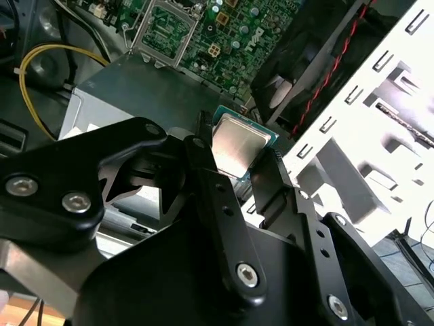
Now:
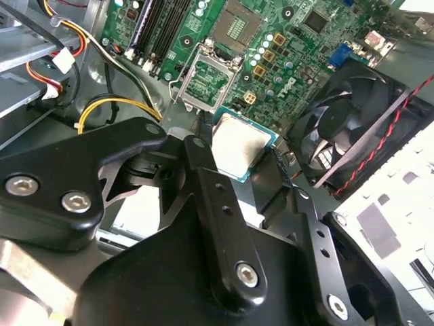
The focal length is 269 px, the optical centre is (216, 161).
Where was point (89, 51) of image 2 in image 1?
out of view
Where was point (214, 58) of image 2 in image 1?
[173, 3]
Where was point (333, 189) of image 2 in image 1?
[289, 127]
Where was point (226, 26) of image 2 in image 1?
out of view
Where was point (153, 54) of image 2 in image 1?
[107, 0]
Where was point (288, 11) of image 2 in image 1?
out of view
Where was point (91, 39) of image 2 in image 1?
out of view
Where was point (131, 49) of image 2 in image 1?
out of view
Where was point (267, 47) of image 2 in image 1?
out of view
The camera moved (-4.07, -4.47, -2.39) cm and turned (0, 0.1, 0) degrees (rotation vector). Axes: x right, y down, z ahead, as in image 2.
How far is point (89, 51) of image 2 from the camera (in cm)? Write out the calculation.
Match in image 1: out of view, so can't triangulate
Depth: about 29.4 cm
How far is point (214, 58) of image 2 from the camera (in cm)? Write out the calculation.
Match in image 1: (173, 3)
Lens distortion: small
Without the rotation = (173, 3) rotated by (0, -0.1, 0) degrees = (173, 3)
Disparity in y = 3 - 58 = -55 px
Pixels from centre = 3 - 161 = -158 px
Depth = (focal length * move down - pixels from centre * move ahead) / disparity = (269 * (-4.47) - (-158) * (-2.39)) / (-55) = (-1202.43 - 377.62) / (-55) = -1580.05 / (-55) = 28.7 cm
